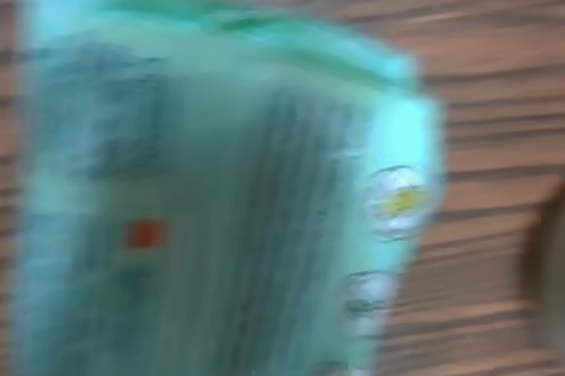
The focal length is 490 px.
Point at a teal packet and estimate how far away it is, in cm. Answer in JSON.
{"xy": [212, 242], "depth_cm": 10.5}
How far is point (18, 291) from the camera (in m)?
0.11
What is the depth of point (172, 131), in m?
0.10
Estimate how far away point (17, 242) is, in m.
0.10
